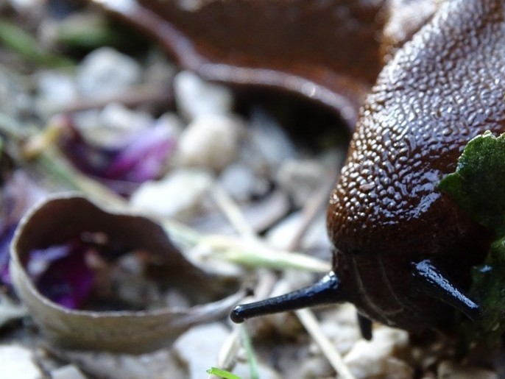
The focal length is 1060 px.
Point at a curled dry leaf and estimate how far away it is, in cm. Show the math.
Position in the image: (110, 237)
Edges: (12, 243), (222, 316)
Apparent size = sqrt((222 - 12)^2 + (316 - 243)^2) = 222 px
Physical size ≈ 2.3 cm
Depth = focal length * physical size / apparent size = 1060 * 2.3 / 222 = 11.0 cm
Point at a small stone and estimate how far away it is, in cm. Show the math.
Position in the image: (174, 193)
Edges: (131, 205), (213, 182)
Apparent size = sqrt((213 - 131)^2 + (205 - 182)^2) = 85 px
Physical size ≈ 1.0 cm
Depth = focal length * physical size / apparent size = 1060 * 1.0 / 85 = 12.5 cm
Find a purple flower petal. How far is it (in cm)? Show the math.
Position in the image: (123, 157)
Edges: (71, 161), (171, 151)
Apparent size = sqrt((171 - 71)^2 + (161 - 151)^2) = 100 px
Physical size ≈ 1.3 cm
Depth = focal length * physical size / apparent size = 1060 * 1.3 / 100 = 13.8 cm
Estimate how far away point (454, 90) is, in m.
0.10
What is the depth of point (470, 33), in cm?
10.3
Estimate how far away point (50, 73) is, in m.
0.15
